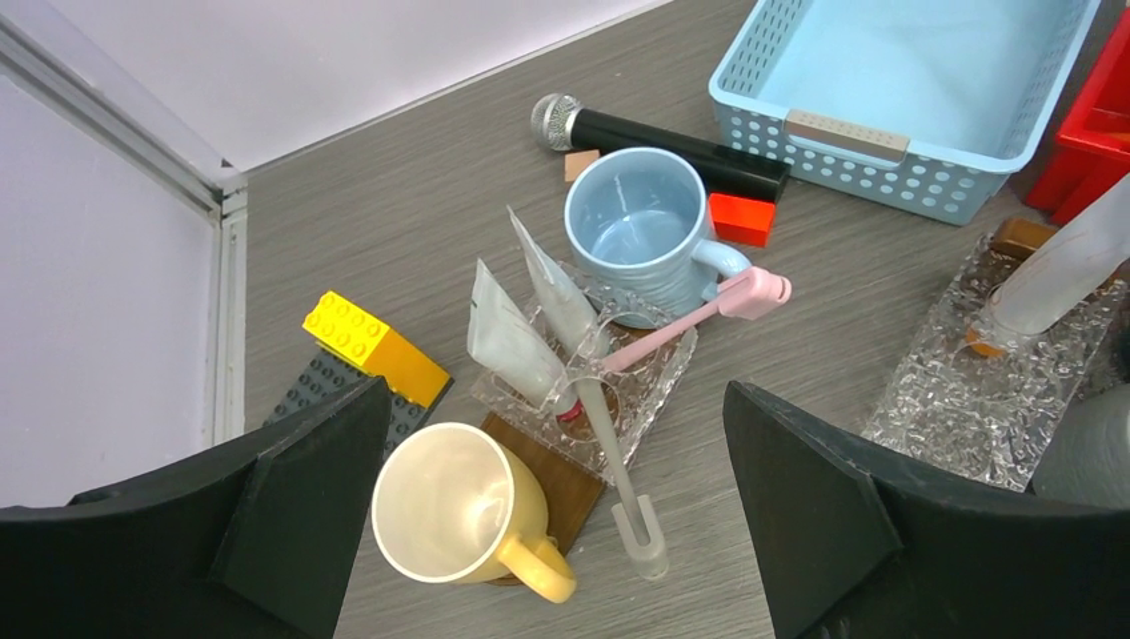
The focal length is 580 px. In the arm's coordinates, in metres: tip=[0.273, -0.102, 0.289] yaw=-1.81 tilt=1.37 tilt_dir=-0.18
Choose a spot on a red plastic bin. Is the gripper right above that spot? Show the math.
Red plastic bin: pixel (1089, 165)
Going straight down, the gripper lands at: (659, 534)
Error right in the image ≈ 0.290 m
Error up in the image ≈ 0.199 m
Image right, in the arm's axes = (cos(yaw), sin(yaw)) = (cos(-1.81), sin(-1.81)) = (-0.237, -0.972)
Image up, in the arm's axes = (-sin(yaw), cos(yaw)) = (0.972, -0.237)
Move = error right × image right + error up × image up = 0.290 × (-0.237, -0.972) + 0.199 × (0.972, -0.237) = (0.125, -0.329) m
New position = tip + move = (0.273, -0.102) + (0.125, -0.329) = (0.398, -0.431) m
Distance to move = √(0.125² + (-0.329)²) = 0.352 m
Lined up (within 0.02 m)? 0.352 ≥ 0.02, so no
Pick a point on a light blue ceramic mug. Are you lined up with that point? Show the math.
Light blue ceramic mug: pixel (637, 216)
Going straight down, the gripper lands at: (659, 534)
Error right in the image ≈ 0.005 m, after correcting for the viewing angle (in raw pixels, the point is left of the landing spot)
Error up in the image ≈ 0.228 m
Image right, in the arm's axes = (cos(yaw), sin(yaw)) = (cos(-1.81), sin(-1.81)) = (-0.237, -0.972)
Image up, in the arm's axes = (-sin(yaw), cos(yaw)) = (0.972, -0.237)
Move = error right × image right + error up × image up = 0.005 × (-0.237, -0.972) + 0.228 × (0.972, -0.237) = (0.220, -0.059) m
New position = tip + move = (0.273, -0.102) + (0.220, -0.059) = (0.493, -0.161) m
Distance to move = √(0.220² + (-0.059)²) = 0.228 m
Lined up (within 0.02 m)? 0.228 ≥ 0.02, so no
